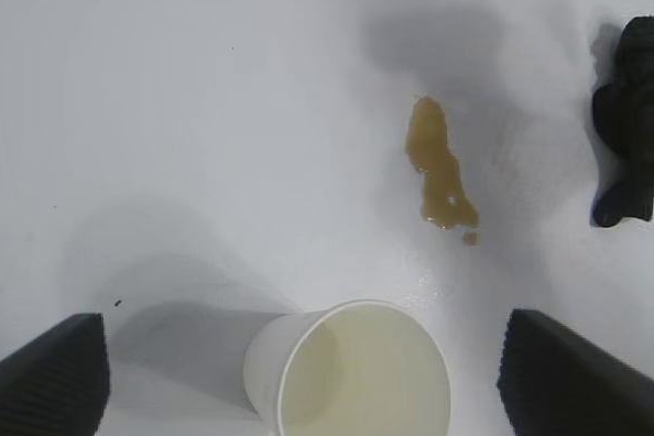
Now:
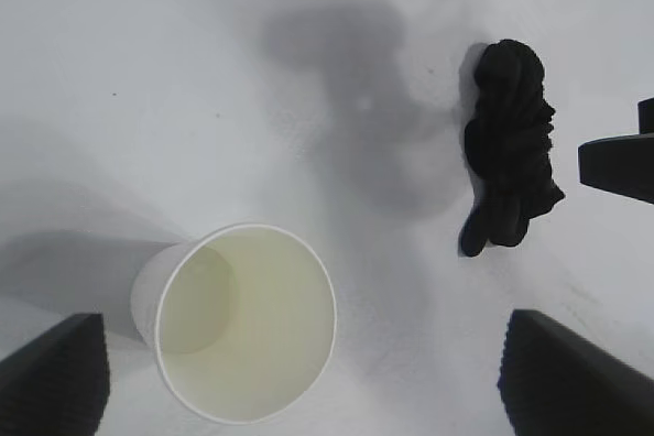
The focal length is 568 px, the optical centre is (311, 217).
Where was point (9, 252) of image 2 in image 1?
[138, 323]
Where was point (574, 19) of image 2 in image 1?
out of view
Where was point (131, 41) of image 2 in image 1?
[248, 126]
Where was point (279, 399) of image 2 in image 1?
out of view
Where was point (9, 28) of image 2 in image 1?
[146, 120]
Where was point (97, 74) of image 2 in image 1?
[218, 157]
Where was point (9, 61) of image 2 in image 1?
[145, 149]
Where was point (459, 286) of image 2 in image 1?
hidden
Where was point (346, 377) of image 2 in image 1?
out of view
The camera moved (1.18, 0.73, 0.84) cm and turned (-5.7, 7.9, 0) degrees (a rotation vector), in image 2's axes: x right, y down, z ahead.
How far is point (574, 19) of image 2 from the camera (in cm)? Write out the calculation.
In image 1: out of view, so can't triangulate
Depth by eye ≈ 39.9 cm
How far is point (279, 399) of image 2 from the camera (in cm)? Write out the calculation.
In image 1: out of view, so can't triangulate
Depth by eye ≈ 20.2 cm
